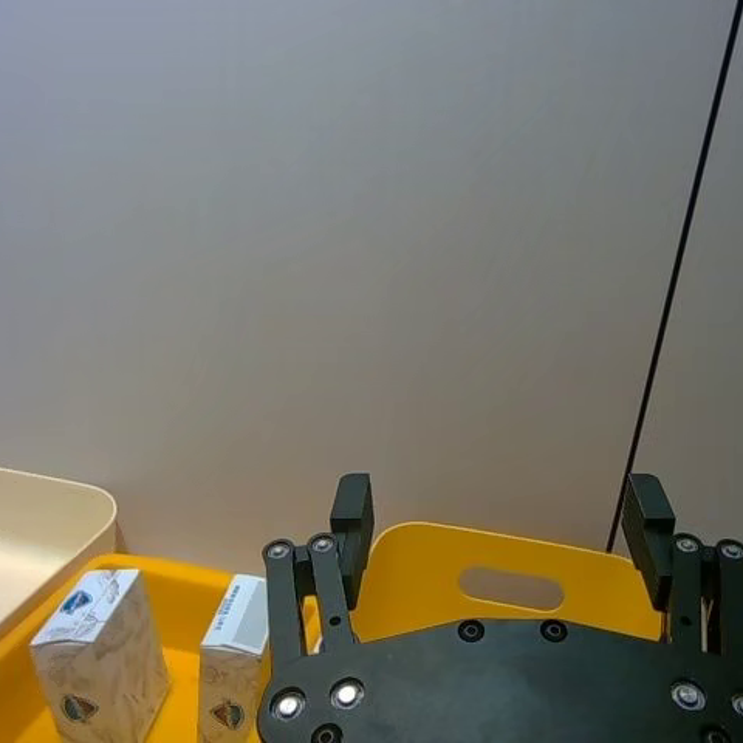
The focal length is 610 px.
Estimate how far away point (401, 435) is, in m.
0.457
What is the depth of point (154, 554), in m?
0.525
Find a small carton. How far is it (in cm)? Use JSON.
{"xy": [96, 650], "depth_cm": 33.2}
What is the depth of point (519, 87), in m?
0.367
